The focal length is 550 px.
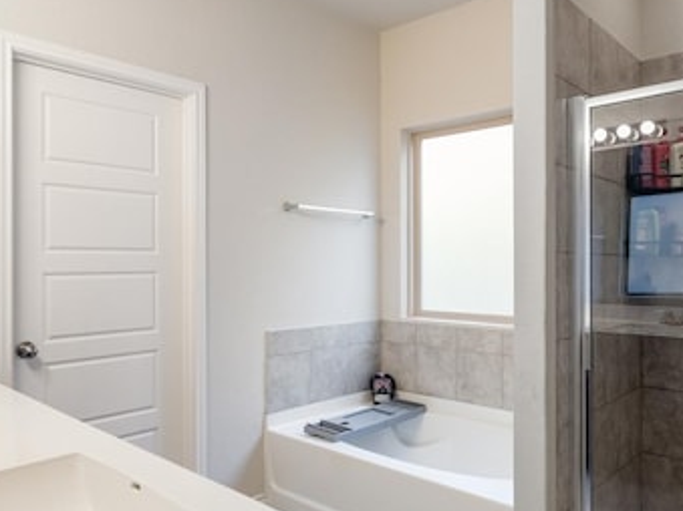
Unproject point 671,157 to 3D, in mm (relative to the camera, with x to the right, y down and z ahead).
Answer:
(1298, -382, 2014)

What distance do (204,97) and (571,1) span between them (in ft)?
5.22

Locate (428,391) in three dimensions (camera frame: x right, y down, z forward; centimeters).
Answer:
(51, 78, 308)

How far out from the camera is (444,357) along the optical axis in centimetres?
301

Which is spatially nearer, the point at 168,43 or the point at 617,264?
the point at 617,264

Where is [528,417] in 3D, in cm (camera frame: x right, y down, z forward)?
(61, 52, 169)

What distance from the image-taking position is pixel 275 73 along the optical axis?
2.86m

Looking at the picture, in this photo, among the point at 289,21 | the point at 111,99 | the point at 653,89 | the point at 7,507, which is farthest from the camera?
the point at 289,21

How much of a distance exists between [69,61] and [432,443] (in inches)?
95.0

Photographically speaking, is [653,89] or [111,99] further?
[111,99]

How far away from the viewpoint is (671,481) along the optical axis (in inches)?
85.9

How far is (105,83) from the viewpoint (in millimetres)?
2351

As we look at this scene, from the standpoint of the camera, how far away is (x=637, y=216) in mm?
2059

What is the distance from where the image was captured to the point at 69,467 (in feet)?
3.67

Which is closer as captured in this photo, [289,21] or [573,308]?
[573,308]

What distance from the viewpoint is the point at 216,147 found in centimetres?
263

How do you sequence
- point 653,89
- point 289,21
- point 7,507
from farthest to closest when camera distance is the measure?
point 289,21, point 653,89, point 7,507

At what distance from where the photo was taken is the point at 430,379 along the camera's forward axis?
307cm

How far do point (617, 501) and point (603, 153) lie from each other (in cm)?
139

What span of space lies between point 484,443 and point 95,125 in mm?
2300

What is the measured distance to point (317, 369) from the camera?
3.01 metres

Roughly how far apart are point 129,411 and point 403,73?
2.31 metres

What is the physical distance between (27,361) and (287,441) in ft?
3.80
